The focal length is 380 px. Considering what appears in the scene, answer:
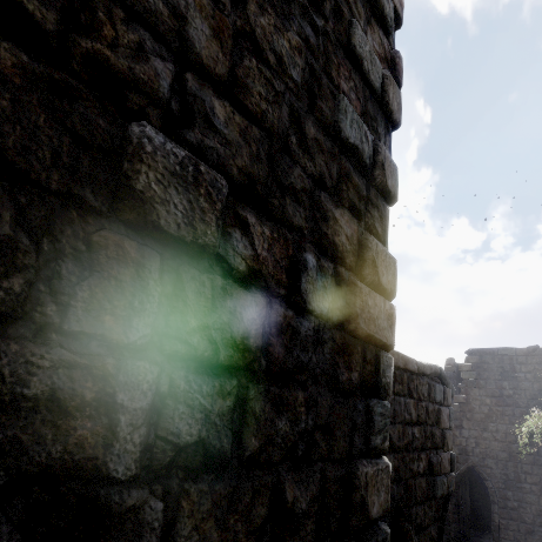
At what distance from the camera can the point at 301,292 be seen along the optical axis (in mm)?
2110

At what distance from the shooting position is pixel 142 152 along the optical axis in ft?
4.53

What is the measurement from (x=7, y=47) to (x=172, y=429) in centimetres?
129

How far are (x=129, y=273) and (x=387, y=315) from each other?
2.05 meters

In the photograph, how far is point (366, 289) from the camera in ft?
8.49

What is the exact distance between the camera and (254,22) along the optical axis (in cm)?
214

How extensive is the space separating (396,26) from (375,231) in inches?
97.4

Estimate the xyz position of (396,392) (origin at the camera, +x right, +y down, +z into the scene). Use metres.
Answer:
(1.95, 1.89, 5.55)

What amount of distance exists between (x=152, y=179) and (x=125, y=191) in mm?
109

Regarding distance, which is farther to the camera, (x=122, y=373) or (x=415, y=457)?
(x=415, y=457)

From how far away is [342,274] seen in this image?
8.18 feet

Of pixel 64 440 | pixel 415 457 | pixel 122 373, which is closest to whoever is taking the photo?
pixel 64 440

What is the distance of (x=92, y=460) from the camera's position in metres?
1.15

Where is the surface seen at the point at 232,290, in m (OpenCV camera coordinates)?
(-0.17, 0.10, 1.71)

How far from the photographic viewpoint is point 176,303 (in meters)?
1.48

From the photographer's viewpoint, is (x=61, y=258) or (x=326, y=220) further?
(x=326, y=220)

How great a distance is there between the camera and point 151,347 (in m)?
1.36

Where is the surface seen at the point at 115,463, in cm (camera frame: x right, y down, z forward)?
(-50, 63, 120)

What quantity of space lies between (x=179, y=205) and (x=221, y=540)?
1340 millimetres

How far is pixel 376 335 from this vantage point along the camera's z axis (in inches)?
104

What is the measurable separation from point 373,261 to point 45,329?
2136 mm

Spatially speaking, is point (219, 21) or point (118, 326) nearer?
point (118, 326)

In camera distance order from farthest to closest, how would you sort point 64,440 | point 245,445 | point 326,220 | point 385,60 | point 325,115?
point 385,60
point 325,115
point 326,220
point 245,445
point 64,440
